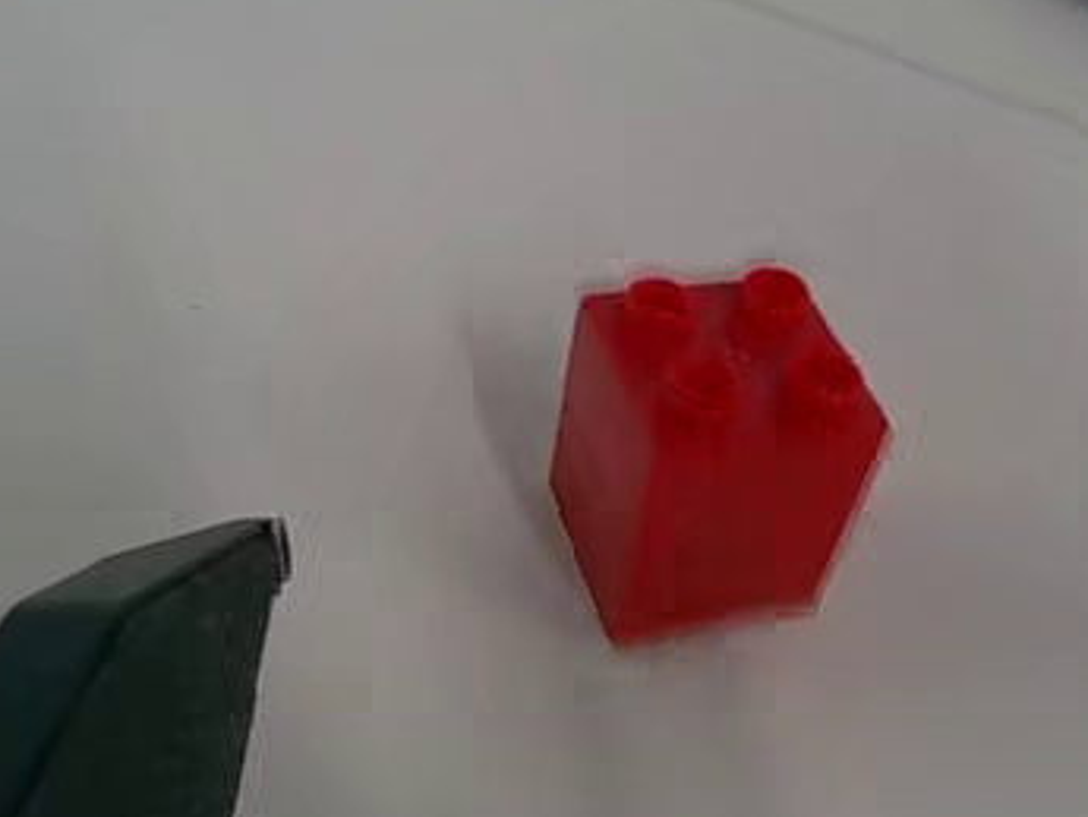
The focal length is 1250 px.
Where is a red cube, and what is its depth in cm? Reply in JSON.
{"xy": [720, 436], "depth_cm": 14.9}
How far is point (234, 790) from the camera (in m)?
0.092
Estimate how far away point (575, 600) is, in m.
0.176
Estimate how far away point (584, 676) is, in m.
0.167
